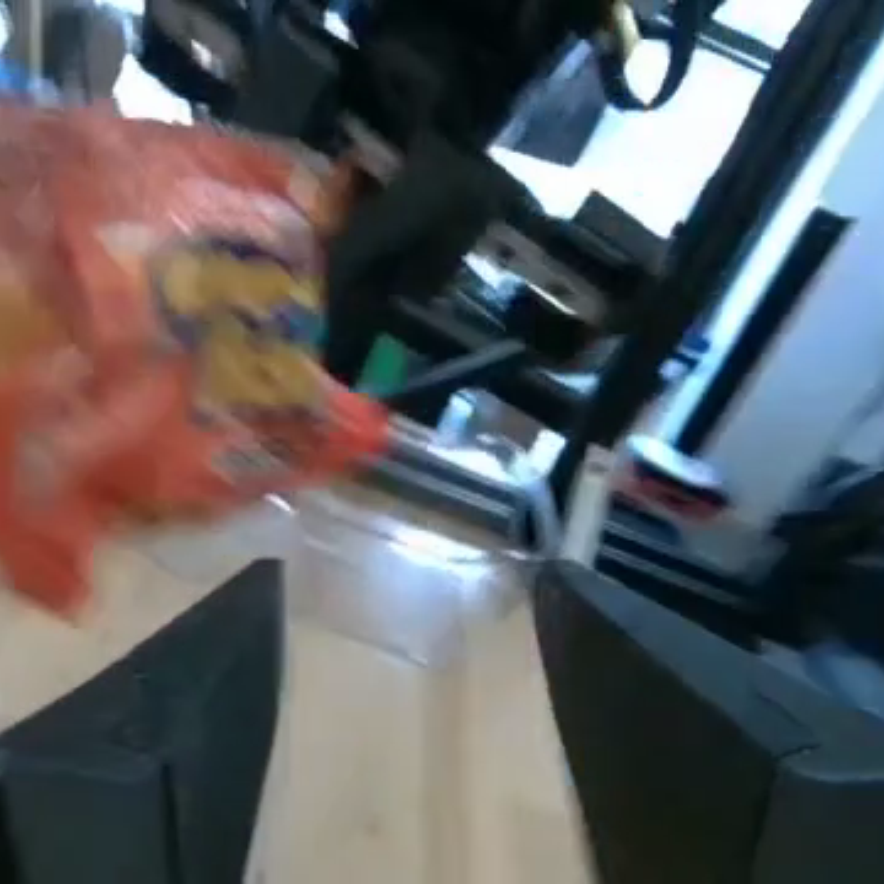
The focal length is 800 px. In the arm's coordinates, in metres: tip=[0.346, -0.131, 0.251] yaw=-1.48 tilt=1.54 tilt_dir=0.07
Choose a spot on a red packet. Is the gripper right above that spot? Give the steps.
Red packet: at (121, 335)
Where the gripper would land: below the image
Gap right in the image ≈ -0.058 m
Gap up in the image ≈ 0.068 m
Image right, in the arm's axes = (cos(yaw), sin(yaw)) = (cos(-1.48), sin(-1.48)) = (0.091, -0.996)
Image up, in the arm's axes = (-sin(yaw), cos(yaw)) = (0.996, 0.091)
Move = gap right × image right + gap up × image up = -0.058 × (0.091, -0.996) + 0.068 × (0.996, 0.091) = (0.062, 0.064) m
Goal = tip + move = (0.346, -0.131) + (0.062, 0.064) = (0.408, -0.067) m
Length of the move = √(0.062² + 0.064²) = 0.089 m
Lined up (within 0.02 m)? 0.089 ≥ 0.02, so no
